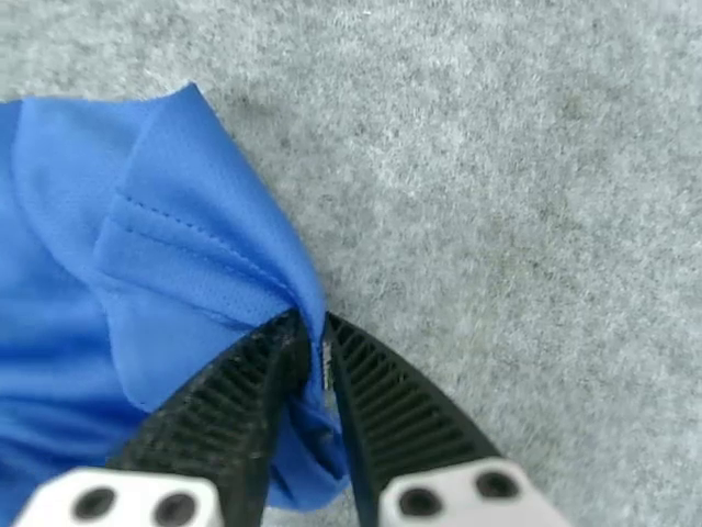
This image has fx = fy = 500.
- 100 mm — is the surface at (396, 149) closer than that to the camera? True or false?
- false
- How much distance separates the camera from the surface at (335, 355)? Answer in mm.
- 116 mm or so.
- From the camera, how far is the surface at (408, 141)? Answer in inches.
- Roughly 6.3 in.
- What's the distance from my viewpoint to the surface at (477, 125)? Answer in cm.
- I'd estimate 16.4 cm.
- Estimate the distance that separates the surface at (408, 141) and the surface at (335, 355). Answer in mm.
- 77 mm or so.
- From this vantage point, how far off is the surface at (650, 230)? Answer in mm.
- That's 182 mm.
